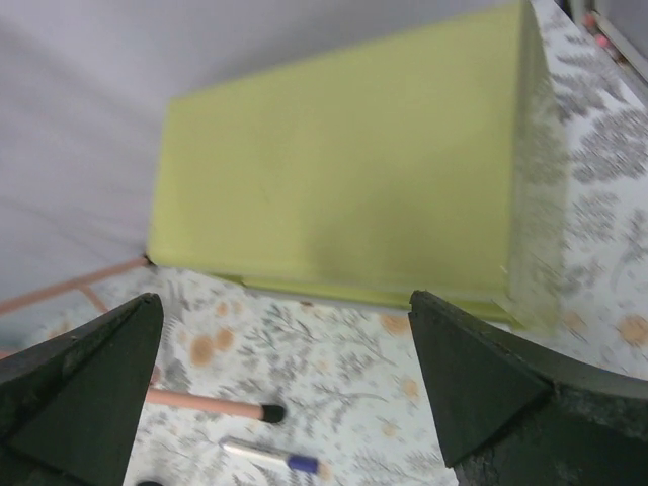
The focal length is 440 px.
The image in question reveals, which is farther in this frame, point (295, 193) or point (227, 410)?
point (227, 410)

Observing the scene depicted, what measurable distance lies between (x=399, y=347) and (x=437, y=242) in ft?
0.689

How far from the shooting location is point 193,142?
33.6cm

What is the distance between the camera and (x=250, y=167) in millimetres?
300

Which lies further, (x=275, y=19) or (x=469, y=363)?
(x=275, y=19)

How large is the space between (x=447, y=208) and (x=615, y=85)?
0.864 ft

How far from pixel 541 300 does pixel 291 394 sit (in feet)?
0.863

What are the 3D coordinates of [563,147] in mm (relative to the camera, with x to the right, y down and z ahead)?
(200, -80, 383)

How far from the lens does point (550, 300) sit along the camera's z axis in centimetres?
32.5

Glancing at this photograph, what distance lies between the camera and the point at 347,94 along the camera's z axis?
263 millimetres

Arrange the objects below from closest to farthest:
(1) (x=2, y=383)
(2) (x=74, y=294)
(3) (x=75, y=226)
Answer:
(1) (x=2, y=383)
(3) (x=75, y=226)
(2) (x=74, y=294)

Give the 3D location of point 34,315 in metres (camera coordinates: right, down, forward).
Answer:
(-0.510, 0.128, 0.726)

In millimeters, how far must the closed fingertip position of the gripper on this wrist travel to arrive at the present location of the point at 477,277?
104

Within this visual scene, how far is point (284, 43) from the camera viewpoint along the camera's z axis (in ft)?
1.359

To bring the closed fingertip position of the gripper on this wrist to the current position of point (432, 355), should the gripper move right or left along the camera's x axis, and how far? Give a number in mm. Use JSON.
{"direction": "right", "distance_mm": 45}

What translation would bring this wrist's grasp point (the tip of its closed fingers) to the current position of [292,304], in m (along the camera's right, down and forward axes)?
(-0.023, 0.048, 0.336)

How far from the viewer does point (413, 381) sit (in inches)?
15.36

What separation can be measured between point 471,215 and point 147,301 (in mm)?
151

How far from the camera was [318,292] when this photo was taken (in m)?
0.379

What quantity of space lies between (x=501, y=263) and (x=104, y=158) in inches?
16.71

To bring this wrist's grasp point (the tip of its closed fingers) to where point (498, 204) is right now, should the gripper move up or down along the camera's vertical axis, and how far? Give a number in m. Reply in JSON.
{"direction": "up", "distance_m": 0.038}

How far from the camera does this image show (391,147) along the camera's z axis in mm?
242

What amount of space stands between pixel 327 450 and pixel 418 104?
324 millimetres

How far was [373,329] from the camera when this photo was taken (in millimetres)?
425

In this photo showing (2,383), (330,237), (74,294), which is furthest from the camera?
(74,294)

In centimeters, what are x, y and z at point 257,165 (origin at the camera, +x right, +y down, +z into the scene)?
(-4.6, -5.3, 29.7)
